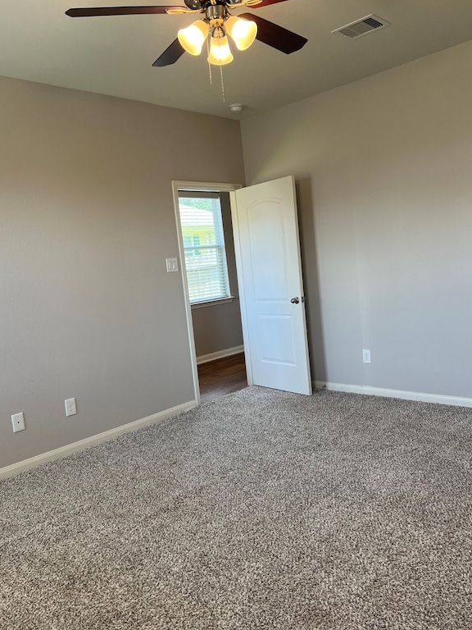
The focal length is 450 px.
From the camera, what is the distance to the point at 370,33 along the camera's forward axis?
284 centimetres

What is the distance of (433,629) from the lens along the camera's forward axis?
157 cm

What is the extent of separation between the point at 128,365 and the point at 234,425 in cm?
101

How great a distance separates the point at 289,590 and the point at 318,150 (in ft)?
11.4

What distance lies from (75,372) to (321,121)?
300 centimetres

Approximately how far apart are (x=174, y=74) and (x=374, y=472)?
2997mm

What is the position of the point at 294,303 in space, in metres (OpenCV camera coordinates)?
(0.54, -0.10, 4.14)

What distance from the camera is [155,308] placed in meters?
3.89

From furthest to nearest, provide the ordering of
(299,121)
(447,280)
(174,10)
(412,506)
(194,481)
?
(299,121) → (447,280) → (194,481) → (412,506) → (174,10)

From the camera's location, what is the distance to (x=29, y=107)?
3.16m

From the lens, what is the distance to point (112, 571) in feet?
6.73

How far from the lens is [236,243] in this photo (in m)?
4.56

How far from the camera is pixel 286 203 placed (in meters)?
4.04

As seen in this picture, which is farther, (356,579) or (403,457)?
(403,457)

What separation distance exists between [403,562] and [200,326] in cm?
443

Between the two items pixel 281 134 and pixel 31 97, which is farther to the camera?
pixel 281 134

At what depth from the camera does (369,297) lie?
391 cm

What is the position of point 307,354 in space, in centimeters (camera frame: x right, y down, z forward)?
(67, 37, 415)

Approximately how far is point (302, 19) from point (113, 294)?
7.61 ft

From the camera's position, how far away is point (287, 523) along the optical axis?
7.46 feet

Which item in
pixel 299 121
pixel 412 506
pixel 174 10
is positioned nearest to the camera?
pixel 174 10

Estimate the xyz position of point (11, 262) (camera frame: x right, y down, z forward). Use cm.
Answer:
(-154, -36, 309)

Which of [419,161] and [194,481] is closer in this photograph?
[194,481]
